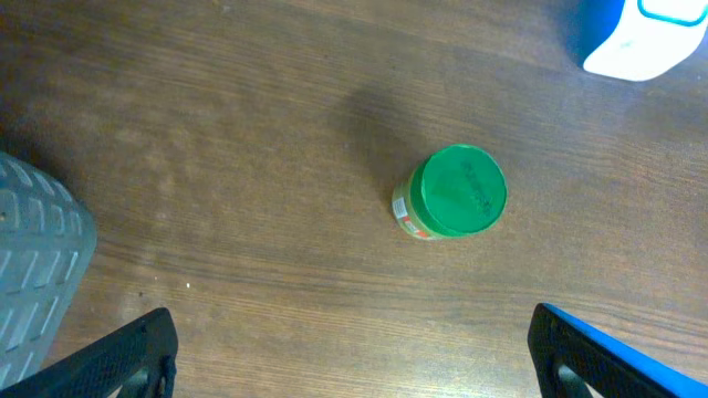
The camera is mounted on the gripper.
From where the picture was taken, the grey basket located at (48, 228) is about 210mm away.
The sideways correction needed to align the end effector with the grey basket is 181mm left.
